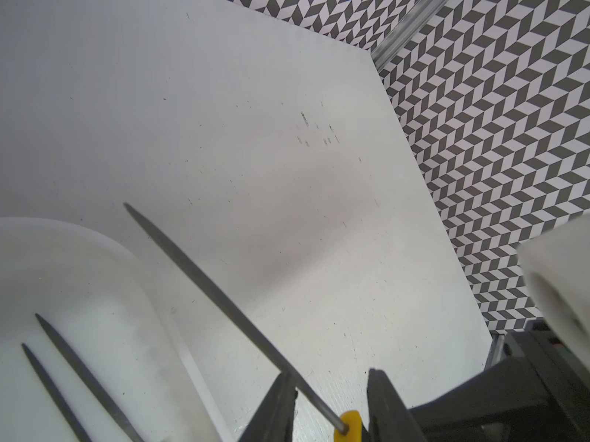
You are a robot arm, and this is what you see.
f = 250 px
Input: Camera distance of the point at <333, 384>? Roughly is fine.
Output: about 27 centimetres
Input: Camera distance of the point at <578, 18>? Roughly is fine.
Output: about 40 centimetres
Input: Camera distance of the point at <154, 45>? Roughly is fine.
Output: about 29 centimetres
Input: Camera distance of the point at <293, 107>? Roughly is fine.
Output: about 40 centimetres
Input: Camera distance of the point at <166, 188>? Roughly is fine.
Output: about 24 centimetres
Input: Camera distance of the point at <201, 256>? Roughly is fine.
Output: about 24 centimetres
